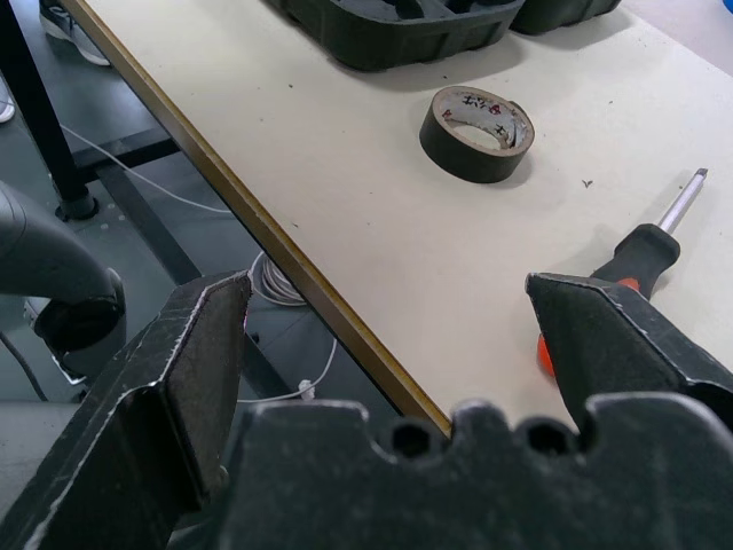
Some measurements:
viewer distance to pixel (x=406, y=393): 0.151 m.
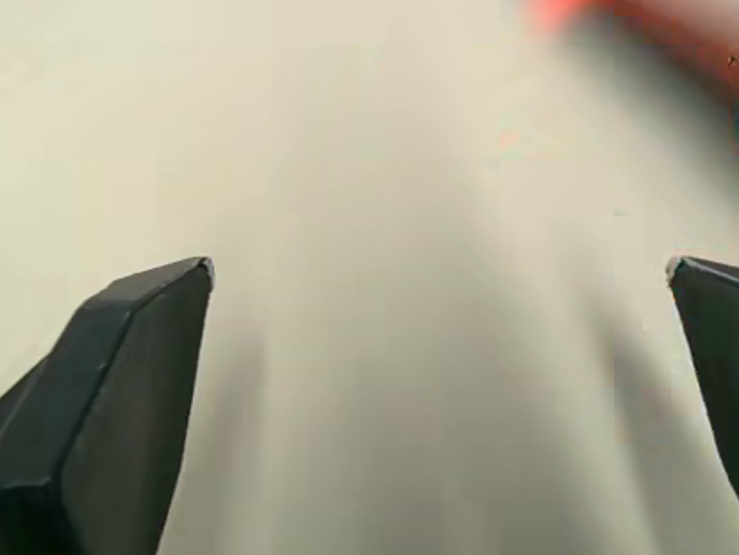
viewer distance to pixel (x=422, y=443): 0.132 m.
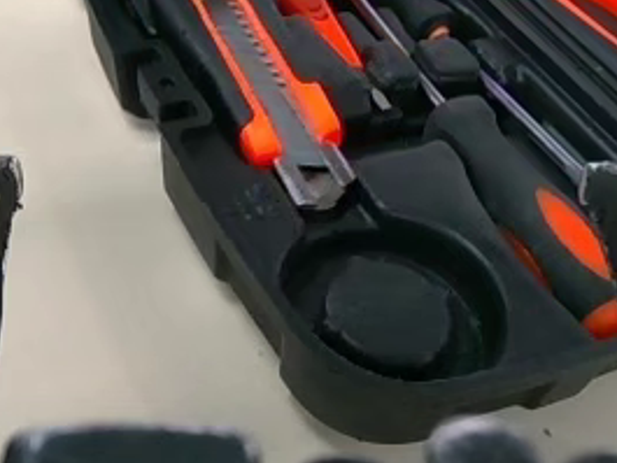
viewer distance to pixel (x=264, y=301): 0.231 m.
